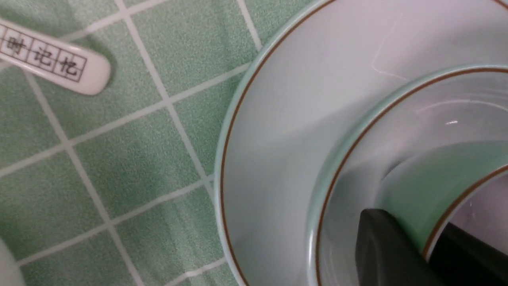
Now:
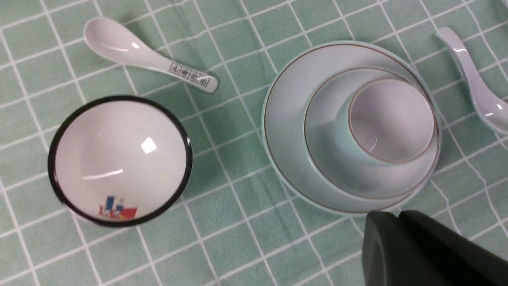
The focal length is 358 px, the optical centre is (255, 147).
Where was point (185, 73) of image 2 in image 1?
[17, 46]
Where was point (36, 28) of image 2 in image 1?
out of view
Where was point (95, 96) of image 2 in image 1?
out of view
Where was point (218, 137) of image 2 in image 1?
[116, 200]
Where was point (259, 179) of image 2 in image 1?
[210, 280]
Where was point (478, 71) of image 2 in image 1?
out of view
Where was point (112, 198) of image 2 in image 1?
out of view
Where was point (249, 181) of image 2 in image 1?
[189, 284]
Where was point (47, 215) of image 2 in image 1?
out of view
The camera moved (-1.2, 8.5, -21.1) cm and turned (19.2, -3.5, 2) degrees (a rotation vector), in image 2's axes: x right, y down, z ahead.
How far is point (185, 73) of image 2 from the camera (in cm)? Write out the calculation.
Match in image 1: (17, 46)
Lens distortion: small
With the camera's turn undone = (17, 46) rotated by (-19.2, 3.5, -2) degrees = (53, 177)
Shift in x = 53 - 185 = -132 px
Pixels from centre = 53 - 255 = -202 px
Depth = (focal length * move right - pixels from centre * move ahead) / shift = (358 * (-1.2) - (-202) * (-21.1)) / (-132) = (-429.6 - 4262.2) / (-132) = -4691.8 / (-132) = 35.5 cm
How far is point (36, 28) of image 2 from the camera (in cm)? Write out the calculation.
Match in image 1: out of view, so can't triangulate
Estimated depth: about 35.3 cm
